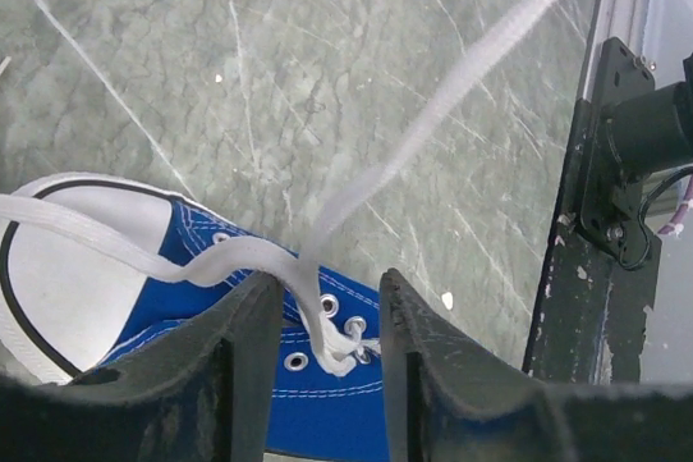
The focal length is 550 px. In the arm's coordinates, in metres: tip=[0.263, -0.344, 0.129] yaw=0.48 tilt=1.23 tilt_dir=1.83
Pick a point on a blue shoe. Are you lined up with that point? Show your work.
Blue shoe: pixel (73, 307)
Where the gripper would land if lowered vertically: (195, 316)
Error right in the image ≈ -0.054 m
Error up in the image ≈ -0.004 m
Image right, in the arm's axes = (cos(yaw), sin(yaw)) = (cos(0.48), sin(0.48)) = (0.887, 0.462)
Image up, in the arm's axes = (-sin(yaw), cos(yaw)) = (-0.462, 0.887)
Move = error right × image right + error up × image up = -0.054 × (0.887, 0.462) + (-0.004) × (-0.462, 0.887) = (-0.046, -0.028) m
Goal = tip + move = (0.263, -0.344) + (-0.046, -0.028) = (0.217, -0.372) m
Distance to move = √((-0.046)² + (-0.028)²) = 0.054 m
Lined up (within 0.02 m)? 0.054 ≥ 0.02, so no
